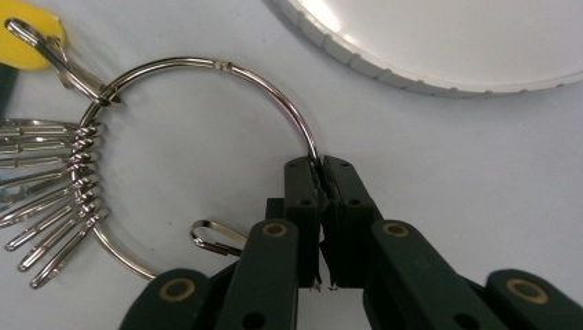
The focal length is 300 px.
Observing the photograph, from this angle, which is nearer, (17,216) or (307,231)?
(307,231)

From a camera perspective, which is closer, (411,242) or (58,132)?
(411,242)

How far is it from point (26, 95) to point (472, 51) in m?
0.151

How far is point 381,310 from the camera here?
0.220 feet

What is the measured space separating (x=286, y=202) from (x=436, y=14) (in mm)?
70

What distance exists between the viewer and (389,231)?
0.068m

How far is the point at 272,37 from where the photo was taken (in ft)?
0.331

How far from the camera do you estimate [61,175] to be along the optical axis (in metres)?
0.106

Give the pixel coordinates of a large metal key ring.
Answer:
(206,65)

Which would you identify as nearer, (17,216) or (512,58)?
(512,58)

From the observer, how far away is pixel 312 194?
7.5 cm

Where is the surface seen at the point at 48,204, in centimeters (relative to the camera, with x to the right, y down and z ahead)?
(-8.8, 1.4, 10.8)

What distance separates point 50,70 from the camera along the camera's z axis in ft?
0.344

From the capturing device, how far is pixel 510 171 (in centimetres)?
10.6

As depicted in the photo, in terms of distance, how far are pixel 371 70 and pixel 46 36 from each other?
0.355ft

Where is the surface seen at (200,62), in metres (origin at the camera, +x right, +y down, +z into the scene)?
(-0.031, -0.035, 0.102)

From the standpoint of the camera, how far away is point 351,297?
118 millimetres

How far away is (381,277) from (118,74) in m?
0.106
